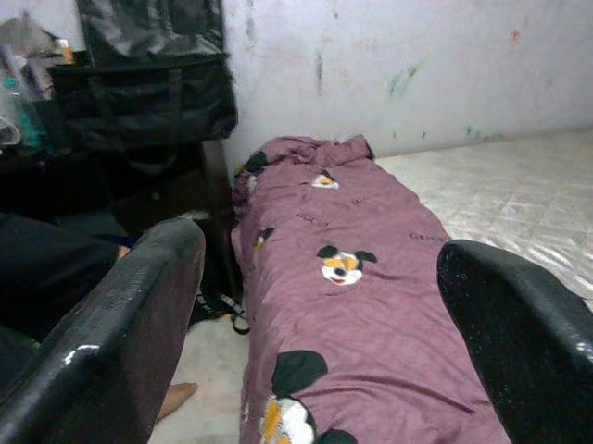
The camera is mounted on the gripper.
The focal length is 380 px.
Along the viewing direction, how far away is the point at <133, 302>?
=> ~6.4 cm.
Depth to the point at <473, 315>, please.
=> ~8.6 cm.
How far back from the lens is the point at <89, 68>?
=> ~87.5 cm.
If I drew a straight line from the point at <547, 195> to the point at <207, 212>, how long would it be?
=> ~94.1 cm.
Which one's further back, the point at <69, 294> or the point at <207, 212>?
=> The point at <207, 212>.
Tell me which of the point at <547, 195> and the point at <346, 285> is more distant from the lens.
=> The point at <547, 195>.
